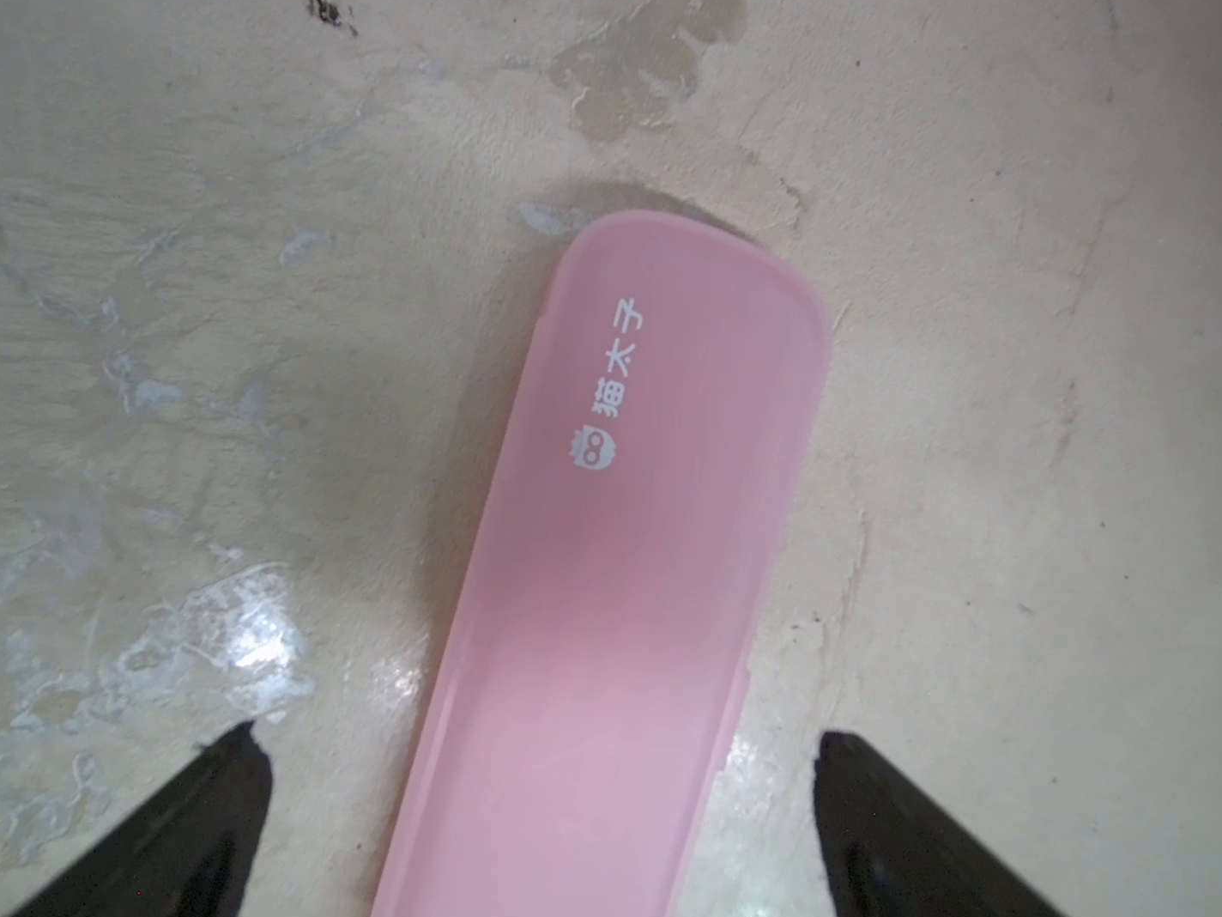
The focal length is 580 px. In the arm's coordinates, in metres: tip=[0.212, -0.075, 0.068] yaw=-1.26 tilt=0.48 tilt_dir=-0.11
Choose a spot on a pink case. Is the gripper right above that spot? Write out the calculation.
Pink case: pixel (593, 676)
Spot straight below the gripper: (517, 663)
Offset right in the image ≈ 0.018 m
Offset up in the image ≈ -0.005 m
Image right, in the arm's axes = (cos(yaw), sin(yaw)) = (cos(-1.26), sin(-1.26)) = (0.306, -0.952)
Image up, in the arm's axes = (-sin(yaw), cos(yaw)) = (0.952, 0.306)
Move = offset right × image right + offset up × image up = 0.018 × (0.306, -0.952) + (-0.005) × (0.952, 0.306) = (0.001, -0.019) m
New position = tip + move = (0.212, -0.075) + (0.001, -0.019) = (0.213, -0.094) m
Distance to move = √(0.001² + (-0.019)²) = 0.019 m
Lined up (within 0.02 m)? 0.019 < 0.02, so yes
